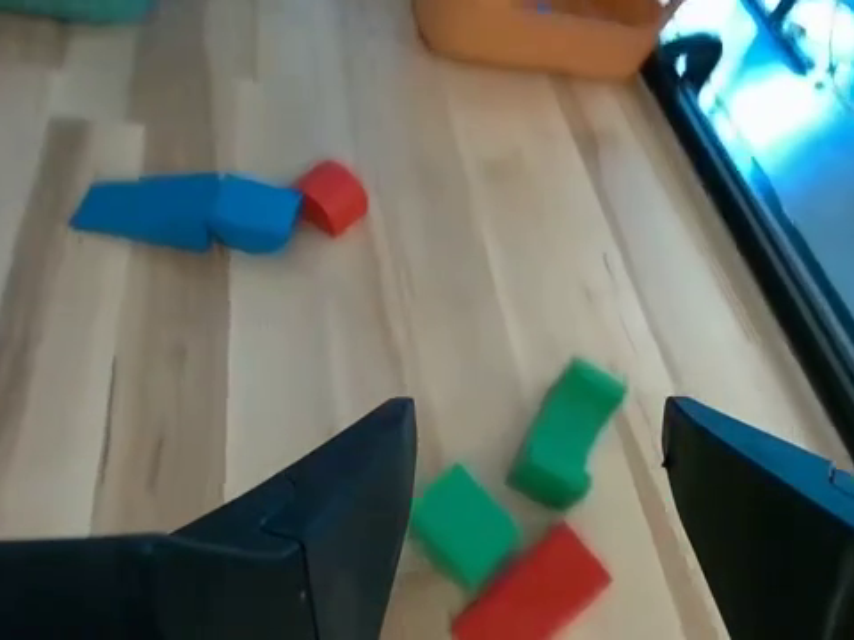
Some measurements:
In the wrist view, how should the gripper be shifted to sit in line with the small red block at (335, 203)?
3.6 inches left, 0.4 inches up

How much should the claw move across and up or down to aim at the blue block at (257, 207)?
4.8 inches left, 0.4 inches up

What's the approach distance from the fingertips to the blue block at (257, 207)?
around 7.1 inches

